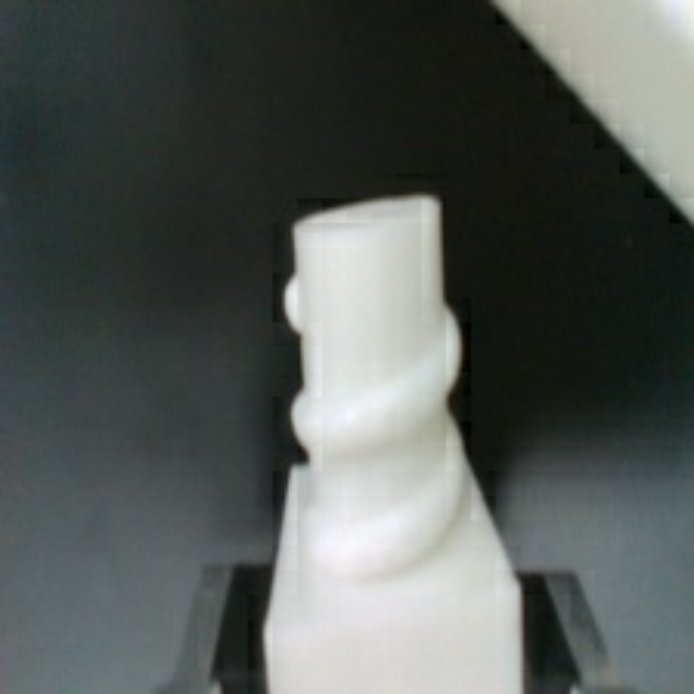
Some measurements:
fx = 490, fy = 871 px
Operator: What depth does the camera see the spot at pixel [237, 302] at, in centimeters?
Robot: 10.2 cm
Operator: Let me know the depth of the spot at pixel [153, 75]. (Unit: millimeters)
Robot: 98 mm
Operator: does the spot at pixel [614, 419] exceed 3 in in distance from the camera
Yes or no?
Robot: yes
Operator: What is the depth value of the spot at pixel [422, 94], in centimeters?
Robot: 9.8 cm
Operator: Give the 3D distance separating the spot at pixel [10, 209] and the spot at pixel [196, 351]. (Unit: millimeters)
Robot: 40 mm
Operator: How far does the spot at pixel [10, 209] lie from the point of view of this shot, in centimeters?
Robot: 9.9 cm
